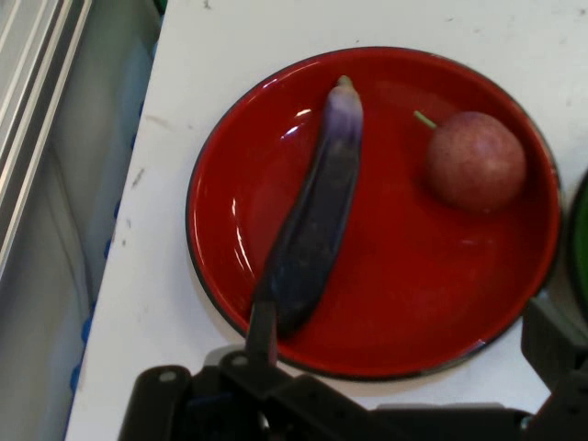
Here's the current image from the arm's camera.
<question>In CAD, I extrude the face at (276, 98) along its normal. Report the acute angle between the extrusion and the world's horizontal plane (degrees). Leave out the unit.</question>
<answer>25</answer>
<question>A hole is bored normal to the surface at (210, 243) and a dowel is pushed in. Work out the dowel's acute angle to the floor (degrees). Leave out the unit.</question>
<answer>28</answer>
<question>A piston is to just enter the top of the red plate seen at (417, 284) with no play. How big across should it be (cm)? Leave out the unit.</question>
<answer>23.0</answer>
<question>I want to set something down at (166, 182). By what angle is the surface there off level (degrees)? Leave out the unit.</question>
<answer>0</answer>
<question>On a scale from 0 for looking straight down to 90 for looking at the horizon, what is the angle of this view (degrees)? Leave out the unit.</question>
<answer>27</answer>
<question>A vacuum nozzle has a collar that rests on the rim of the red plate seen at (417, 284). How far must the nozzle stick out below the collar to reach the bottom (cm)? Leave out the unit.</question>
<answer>3.5</answer>
